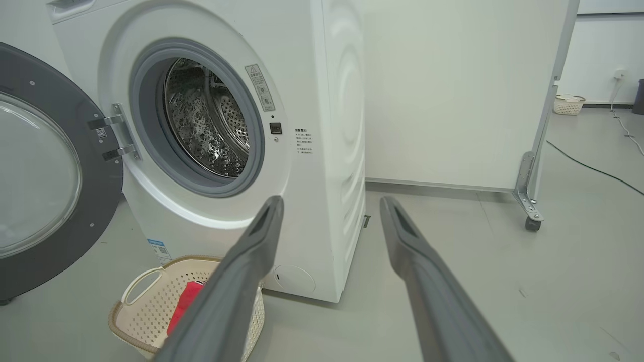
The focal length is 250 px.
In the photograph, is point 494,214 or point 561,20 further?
point 494,214

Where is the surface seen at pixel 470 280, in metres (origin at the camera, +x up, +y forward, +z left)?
(-0.227, 0.668, -0.414)

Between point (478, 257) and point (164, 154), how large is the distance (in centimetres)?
91.2

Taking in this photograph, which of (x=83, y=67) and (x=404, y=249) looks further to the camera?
(x=83, y=67)

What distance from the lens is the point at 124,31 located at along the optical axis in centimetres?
44.3

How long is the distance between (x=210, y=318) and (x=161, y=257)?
818mm

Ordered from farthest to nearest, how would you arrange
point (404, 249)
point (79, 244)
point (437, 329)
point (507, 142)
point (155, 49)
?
point (507, 142) → point (79, 244) → point (155, 49) → point (404, 249) → point (437, 329)

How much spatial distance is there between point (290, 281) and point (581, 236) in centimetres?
95.3

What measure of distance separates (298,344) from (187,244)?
38.3 centimetres

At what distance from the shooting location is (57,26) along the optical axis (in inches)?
18.14

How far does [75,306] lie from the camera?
0.681m

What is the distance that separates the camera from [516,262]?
706 mm

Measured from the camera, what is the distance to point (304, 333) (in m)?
0.573

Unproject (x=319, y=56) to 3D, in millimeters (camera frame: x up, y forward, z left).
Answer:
(209, 362, 0)

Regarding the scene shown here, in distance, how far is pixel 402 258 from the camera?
91 millimetres

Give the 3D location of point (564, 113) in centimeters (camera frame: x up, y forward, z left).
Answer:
(75.1, 210.2, -219.3)

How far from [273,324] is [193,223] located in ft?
1.036

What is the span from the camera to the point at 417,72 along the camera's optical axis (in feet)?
2.721

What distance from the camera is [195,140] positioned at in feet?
2.266

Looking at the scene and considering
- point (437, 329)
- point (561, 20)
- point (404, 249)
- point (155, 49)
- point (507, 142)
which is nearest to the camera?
point (437, 329)

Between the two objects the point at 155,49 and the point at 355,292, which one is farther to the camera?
the point at 355,292

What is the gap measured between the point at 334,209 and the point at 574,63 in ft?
10.533

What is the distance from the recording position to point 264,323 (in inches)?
23.75
